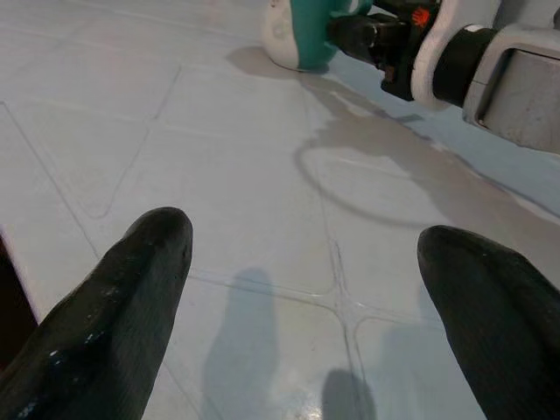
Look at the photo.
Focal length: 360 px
**Question:** Let me know whether the mug at pixel (303, 39) is farther from the camera than 50 cm. Write 1 for yes and 0 for no.
**Answer:** 0

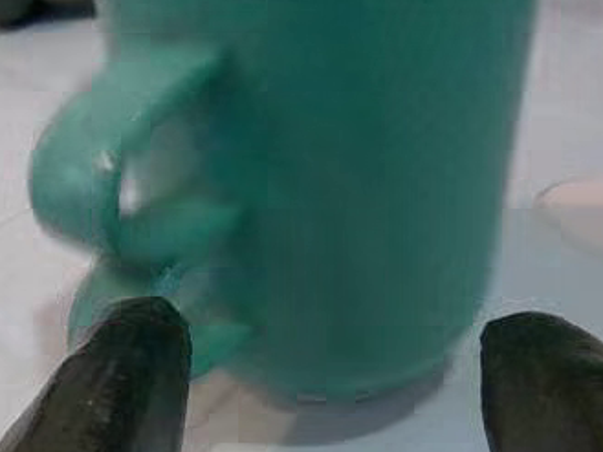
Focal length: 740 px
**Question:** Let me know whether the spot at (4, 216) is farther from the camera than 40 cm. Write 1 for yes and 0 for no.
**Answer:** 0

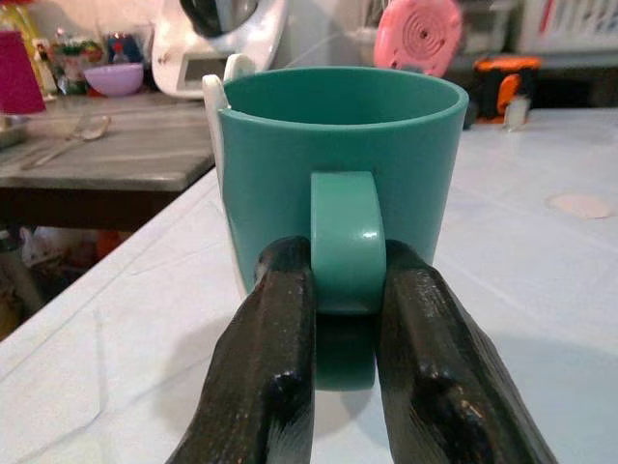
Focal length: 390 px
**Question:** Let me know whether the spot at (8, 391) is farther from the camera than 10 cm. Write 1 for yes and 0 for no.
**Answer:** 1

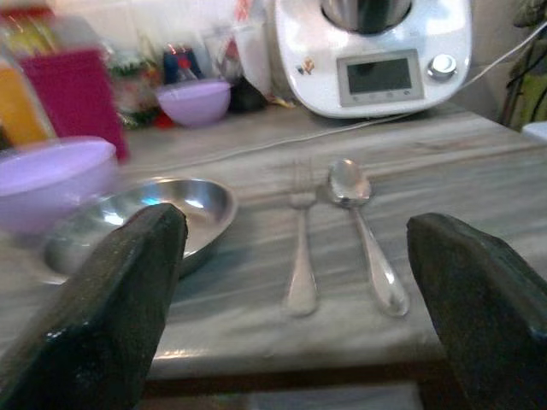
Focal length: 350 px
**Question:** Let me know whether the white kitchen machine at pixel (376, 51) is farther from the camera than 30 cm. Write 1 for yes and 0 for no.
**Answer:** 1

